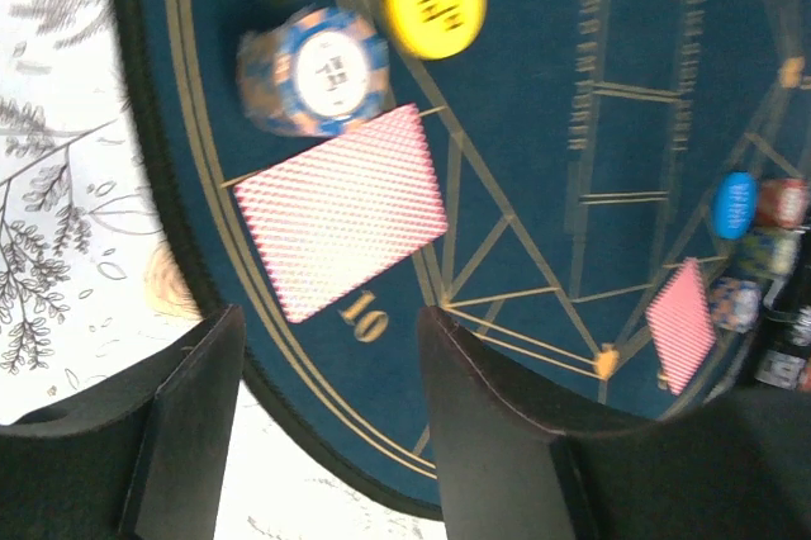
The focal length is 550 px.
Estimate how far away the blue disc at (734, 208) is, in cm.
41.4
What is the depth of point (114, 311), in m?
0.191
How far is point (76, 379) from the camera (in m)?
0.188
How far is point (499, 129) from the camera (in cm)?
27.0
